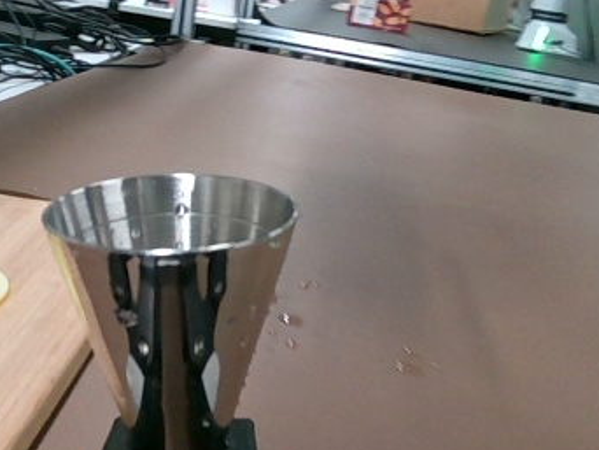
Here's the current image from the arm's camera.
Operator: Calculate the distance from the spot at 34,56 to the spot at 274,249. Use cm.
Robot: 97.7 cm
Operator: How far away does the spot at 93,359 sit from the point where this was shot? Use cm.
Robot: 35.1 cm
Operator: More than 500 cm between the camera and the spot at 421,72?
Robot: No
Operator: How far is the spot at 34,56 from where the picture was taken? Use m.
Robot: 0.969 m
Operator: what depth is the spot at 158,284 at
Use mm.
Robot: 102 mm
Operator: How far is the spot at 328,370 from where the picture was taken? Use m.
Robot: 0.386 m
